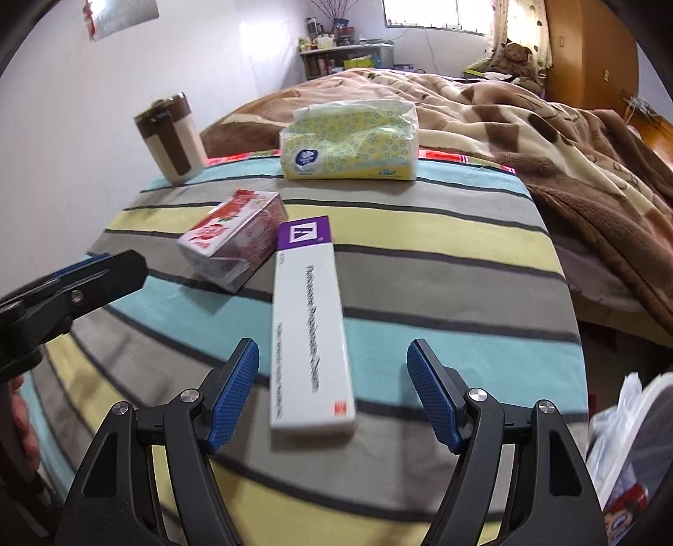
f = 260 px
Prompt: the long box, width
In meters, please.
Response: 0.035 m.

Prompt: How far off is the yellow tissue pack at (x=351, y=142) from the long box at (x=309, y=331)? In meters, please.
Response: 0.187 m.

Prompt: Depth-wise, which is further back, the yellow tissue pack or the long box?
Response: The yellow tissue pack.

